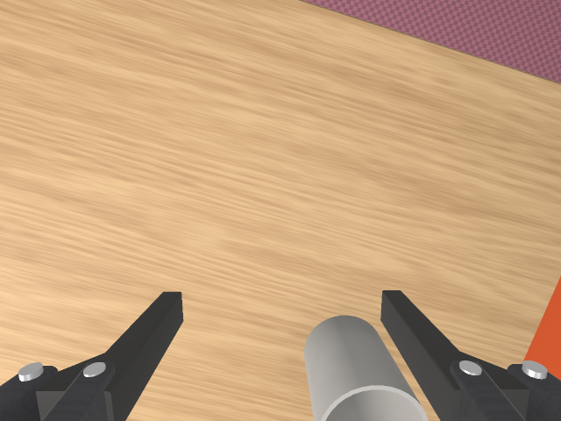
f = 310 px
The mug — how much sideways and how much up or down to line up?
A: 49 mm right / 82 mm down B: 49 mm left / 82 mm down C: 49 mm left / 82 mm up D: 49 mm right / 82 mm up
A
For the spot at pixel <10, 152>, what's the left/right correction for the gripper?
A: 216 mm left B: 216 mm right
A
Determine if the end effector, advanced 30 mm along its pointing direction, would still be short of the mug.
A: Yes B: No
A
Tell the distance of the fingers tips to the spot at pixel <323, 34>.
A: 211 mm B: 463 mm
A
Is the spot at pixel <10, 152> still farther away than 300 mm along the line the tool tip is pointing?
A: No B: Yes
A
